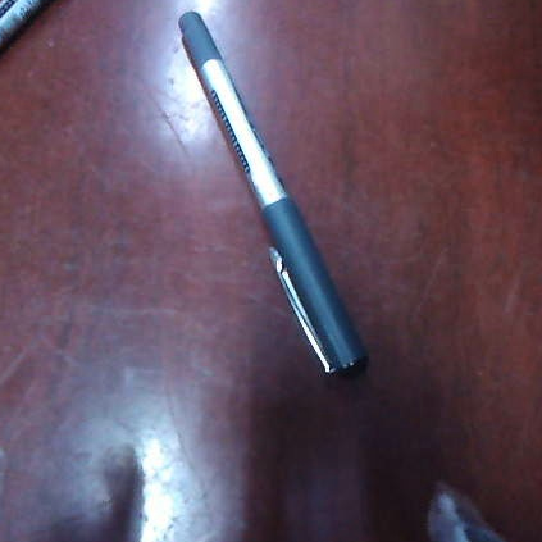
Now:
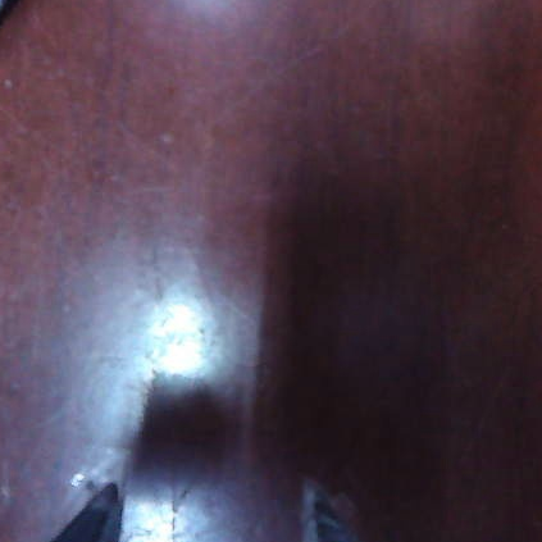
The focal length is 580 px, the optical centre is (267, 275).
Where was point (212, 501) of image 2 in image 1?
[199, 358]
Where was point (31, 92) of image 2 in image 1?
[68, 49]
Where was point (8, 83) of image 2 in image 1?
[51, 43]
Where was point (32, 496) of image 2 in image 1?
[42, 354]
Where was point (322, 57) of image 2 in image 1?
[290, 29]
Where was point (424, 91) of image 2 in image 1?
[367, 52]
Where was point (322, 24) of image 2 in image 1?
[290, 9]
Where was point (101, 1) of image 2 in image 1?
out of view
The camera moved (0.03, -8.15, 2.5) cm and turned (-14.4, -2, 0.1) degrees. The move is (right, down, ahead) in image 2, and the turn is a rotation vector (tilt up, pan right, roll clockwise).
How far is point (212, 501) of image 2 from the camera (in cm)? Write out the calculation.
Same point in image 1: (199, 358)
Lens distortion: small
Without the rotation = (199, 358) rotated by (14.4, 2, -0.1) degrees = (220, 211)
Shift in y = 211 - 501 = -290 px
Pixels from centre = 211 - 275 = -64 px
Depth = (focal length * move down - pixels from centre * move ahead) / shift = (580 * (-8.15) - (-64) * 2.5) / (-290) = (-4727 - (-160)) / (-290) = -4567 / (-290) = 15.7 cm
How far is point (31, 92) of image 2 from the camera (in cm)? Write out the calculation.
Same point in image 1: (68, 49)
Lens distortion: small
Without the rotation = (68, 49) rotated by (14.4, 2, -0.1) degrees = (63, -137)
Shift in y = -137 - 92 = -229 px
Pixels from centre = -137 - 275 = -412 px
Depth = (focal length * move down - pixels from centre * move ahead) / shift = (580 * (-8.15) - (-412) * 2.5) / (-229) = (-4727 - (-1030)) / (-229) = -3697 / (-229) = 16.1 cm
